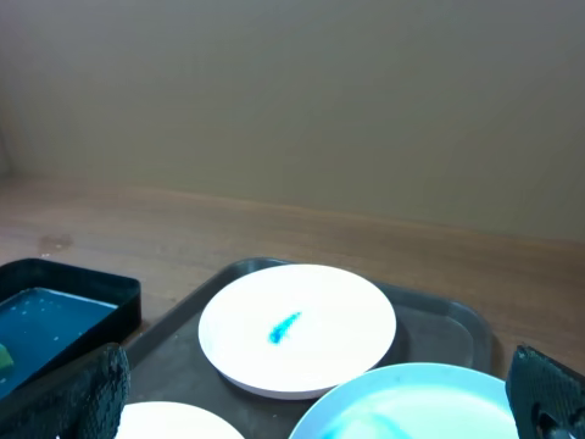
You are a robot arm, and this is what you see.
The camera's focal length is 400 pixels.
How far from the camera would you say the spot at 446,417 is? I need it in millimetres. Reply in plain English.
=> About 282 mm.
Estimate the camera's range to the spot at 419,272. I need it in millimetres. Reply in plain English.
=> The depth is 477 mm.
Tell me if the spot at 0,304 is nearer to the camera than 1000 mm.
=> yes
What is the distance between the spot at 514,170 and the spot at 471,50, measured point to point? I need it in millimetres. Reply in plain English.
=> Around 170 mm, point to point.
